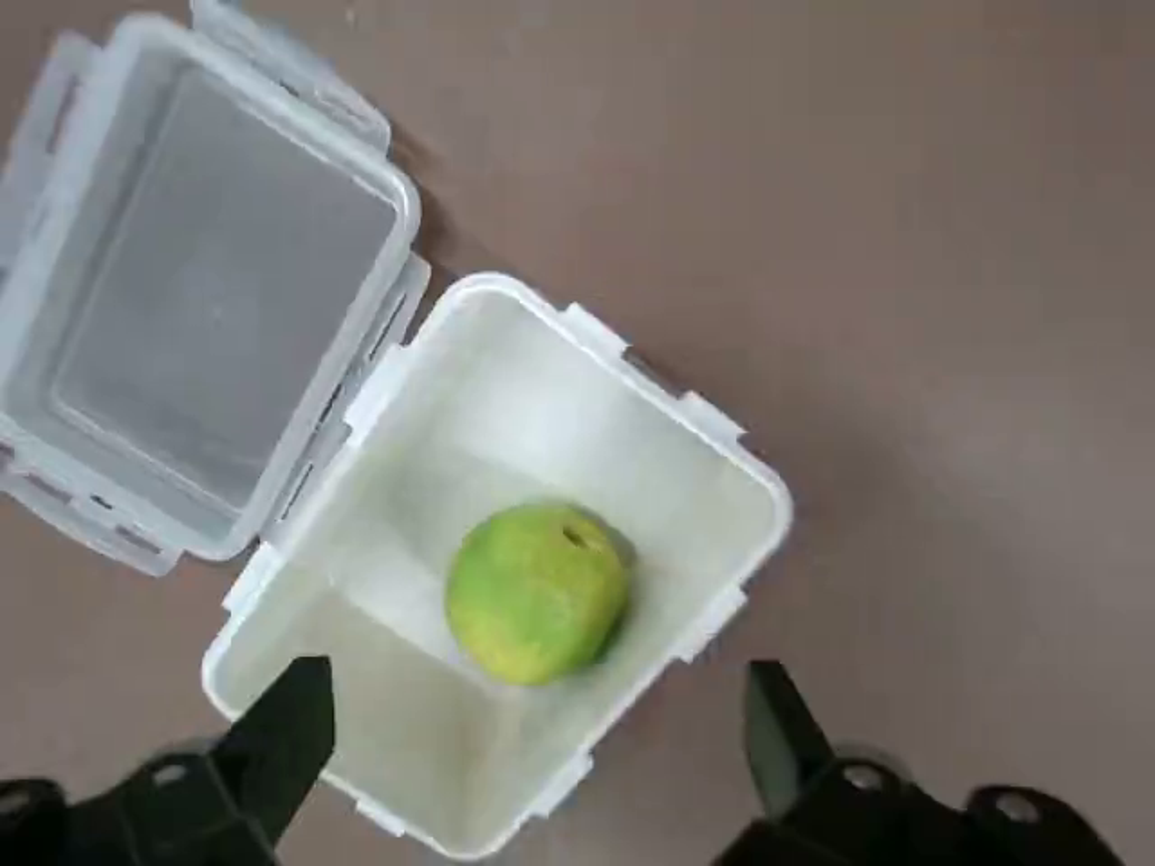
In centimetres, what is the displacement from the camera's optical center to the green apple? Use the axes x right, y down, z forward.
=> (-1.7, 5.5, 28.6)
